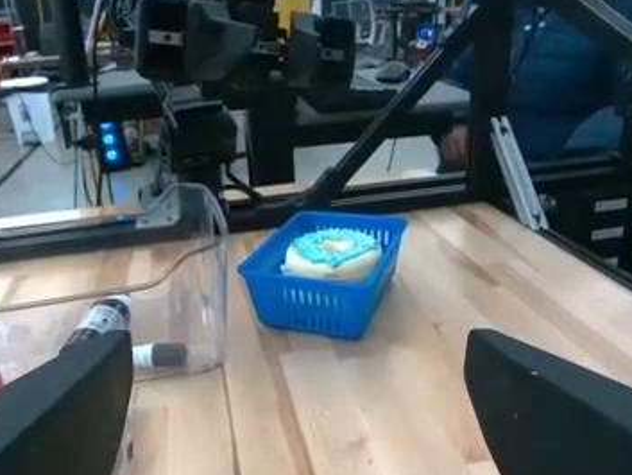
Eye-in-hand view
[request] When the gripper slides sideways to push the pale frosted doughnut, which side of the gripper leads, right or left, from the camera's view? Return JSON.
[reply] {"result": "right"}
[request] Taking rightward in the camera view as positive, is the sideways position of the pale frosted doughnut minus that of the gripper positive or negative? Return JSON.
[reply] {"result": "positive"}
